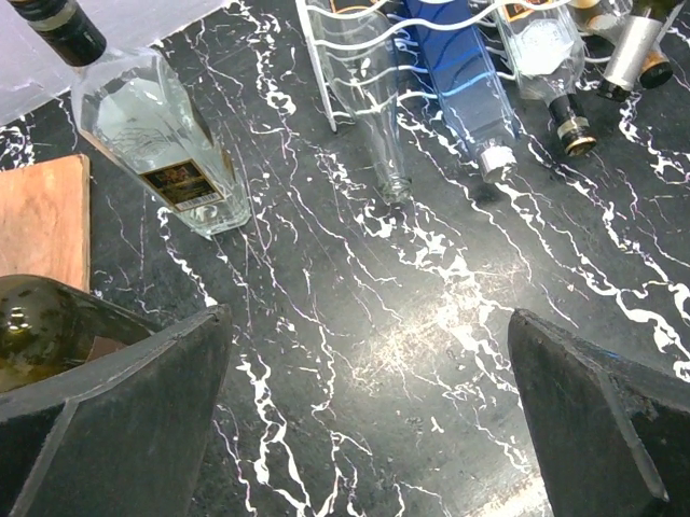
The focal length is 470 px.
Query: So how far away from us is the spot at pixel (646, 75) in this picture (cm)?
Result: 43.8 centimeters, roughly.
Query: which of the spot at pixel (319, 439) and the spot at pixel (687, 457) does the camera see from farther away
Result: That's the spot at pixel (319, 439).
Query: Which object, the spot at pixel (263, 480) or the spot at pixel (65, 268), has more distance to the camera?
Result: The spot at pixel (65, 268), I'd say.
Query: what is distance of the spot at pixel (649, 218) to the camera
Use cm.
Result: I'd estimate 44.5 centimeters.
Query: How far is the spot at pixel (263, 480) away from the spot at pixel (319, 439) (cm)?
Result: Looks like 6.0 centimeters.
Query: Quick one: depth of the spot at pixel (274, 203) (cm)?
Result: Roughly 50.7 centimeters from the viewpoint.
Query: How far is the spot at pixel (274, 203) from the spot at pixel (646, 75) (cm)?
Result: Straight line: 39.7 centimeters.
